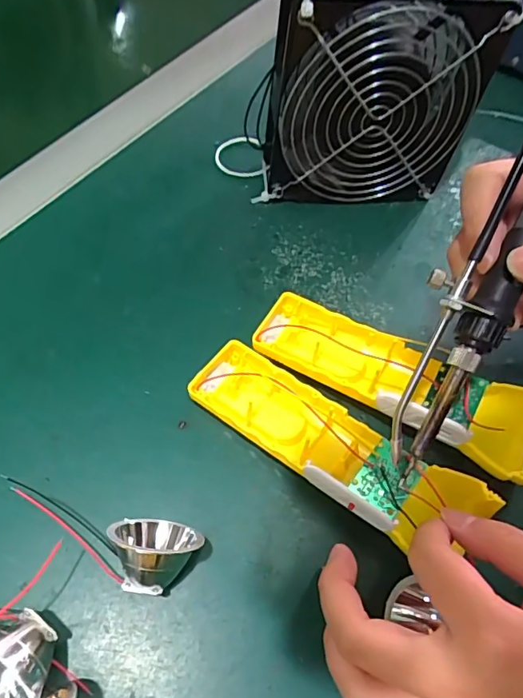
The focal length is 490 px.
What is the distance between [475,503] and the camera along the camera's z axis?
0.240 meters

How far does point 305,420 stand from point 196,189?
0.637 feet

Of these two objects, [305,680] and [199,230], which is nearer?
[305,680]

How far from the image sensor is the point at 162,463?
26.3cm

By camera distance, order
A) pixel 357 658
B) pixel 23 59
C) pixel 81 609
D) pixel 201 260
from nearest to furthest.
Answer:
pixel 357 658 < pixel 81 609 < pixel 201 260 < pixel 23 59

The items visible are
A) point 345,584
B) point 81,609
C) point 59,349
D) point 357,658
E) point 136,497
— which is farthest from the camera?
point 59,349

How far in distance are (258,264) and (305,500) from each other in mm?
162

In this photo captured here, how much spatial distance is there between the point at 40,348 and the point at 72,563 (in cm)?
13.1

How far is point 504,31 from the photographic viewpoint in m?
0.290

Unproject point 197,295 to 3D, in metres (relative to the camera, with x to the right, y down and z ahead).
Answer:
(-0.042, -0.033, 0.322)

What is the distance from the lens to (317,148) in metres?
0.332

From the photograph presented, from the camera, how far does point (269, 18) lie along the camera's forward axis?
0.474m

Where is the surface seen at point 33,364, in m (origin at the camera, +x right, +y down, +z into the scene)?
(-0.136, 0.010, 0.286)

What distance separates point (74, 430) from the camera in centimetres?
26.7

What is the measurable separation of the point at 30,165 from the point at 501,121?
1.192 ft

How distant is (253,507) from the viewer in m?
0.251

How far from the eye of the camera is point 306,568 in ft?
0.772

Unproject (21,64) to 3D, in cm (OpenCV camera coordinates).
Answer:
(-41.7, -48.3, 90.2)

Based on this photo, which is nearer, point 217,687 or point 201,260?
point 217,687

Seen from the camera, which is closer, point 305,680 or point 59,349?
point 305,680

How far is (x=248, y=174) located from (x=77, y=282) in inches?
5.89

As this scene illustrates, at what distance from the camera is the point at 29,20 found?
77.7cm

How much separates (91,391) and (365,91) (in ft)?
0.757
